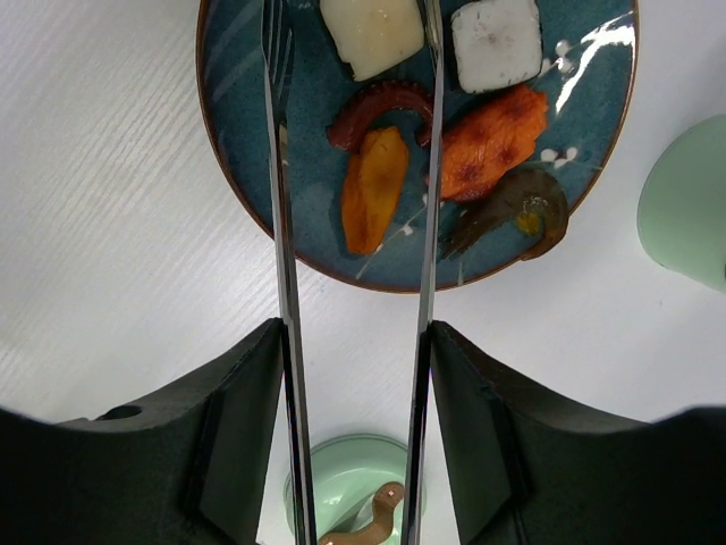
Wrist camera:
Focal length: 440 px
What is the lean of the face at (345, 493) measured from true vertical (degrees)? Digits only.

86

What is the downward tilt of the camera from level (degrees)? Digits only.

67

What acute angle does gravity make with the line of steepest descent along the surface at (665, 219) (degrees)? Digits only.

3

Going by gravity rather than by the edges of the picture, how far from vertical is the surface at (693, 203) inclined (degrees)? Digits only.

4

